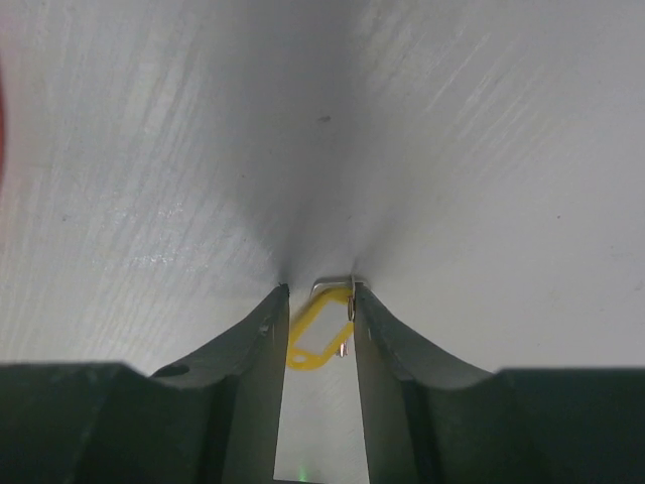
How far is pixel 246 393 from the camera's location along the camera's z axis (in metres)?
0.07

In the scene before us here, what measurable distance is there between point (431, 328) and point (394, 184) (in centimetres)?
8.4

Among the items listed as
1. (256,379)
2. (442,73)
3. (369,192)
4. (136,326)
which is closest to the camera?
(256,379)

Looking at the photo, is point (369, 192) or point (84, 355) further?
point (84, 355)

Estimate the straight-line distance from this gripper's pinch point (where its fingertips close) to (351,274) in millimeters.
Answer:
14

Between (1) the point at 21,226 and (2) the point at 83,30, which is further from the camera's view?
(1) the point at 21,226

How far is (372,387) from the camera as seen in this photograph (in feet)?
0.28

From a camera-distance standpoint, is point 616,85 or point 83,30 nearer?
point 83,30

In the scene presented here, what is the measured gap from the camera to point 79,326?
6.09 inches

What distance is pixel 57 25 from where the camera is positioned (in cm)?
8.7

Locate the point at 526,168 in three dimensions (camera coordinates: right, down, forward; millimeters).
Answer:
(65, -25, 126)

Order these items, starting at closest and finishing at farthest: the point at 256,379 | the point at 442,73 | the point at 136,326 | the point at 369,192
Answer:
1. the point at 256,379
2. the point at 442,73
3. the point at 369,192
4. the point at 136,326

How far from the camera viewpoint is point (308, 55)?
9.7 centimetres

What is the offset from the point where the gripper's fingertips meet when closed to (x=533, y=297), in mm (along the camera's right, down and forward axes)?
(94, 5, 22)

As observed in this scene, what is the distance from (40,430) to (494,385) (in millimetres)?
37

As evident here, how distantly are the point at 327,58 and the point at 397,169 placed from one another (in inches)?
1.56

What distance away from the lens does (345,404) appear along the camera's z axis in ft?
0.73

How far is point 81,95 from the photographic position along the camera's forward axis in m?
0.10

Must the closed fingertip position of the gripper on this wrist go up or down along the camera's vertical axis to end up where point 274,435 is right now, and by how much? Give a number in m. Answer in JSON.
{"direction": "down", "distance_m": 0.029}

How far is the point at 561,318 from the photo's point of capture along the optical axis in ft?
0.61

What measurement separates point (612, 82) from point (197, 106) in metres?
0.11

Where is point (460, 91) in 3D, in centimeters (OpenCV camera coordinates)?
(3.7, -4.2, 10.6)

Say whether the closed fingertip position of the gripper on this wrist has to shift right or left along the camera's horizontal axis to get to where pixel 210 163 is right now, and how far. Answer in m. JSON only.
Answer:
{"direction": "left", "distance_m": 0.031}

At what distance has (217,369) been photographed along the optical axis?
0.07 metres

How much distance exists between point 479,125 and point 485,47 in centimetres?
2.2

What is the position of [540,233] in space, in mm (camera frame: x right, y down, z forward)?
(81, -5, 146)

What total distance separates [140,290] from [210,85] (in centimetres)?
8.3
